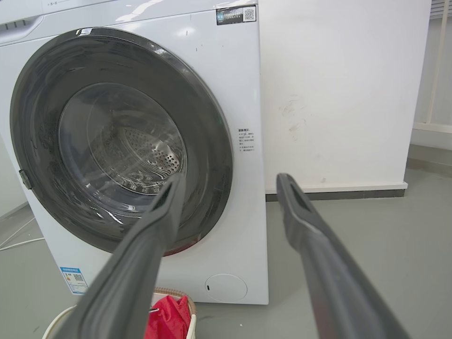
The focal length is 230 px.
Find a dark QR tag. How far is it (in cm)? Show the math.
Position in the image: (235, 14)
Opposite edges: (216, 17), (256, 13)
Span in pixels = √((256 - 216)² + (17 - 13)²) = 40 px
Actual span ≈ 6.6 cm
Distance = focal length × actual span / span in pixels = 230 × 6.6 / 40 = 38.0 cm
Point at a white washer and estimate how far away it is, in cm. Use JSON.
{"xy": [125, 97], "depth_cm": 46.4}
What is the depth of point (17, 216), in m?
1.243
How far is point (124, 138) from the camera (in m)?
0.550
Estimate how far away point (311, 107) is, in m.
0.993
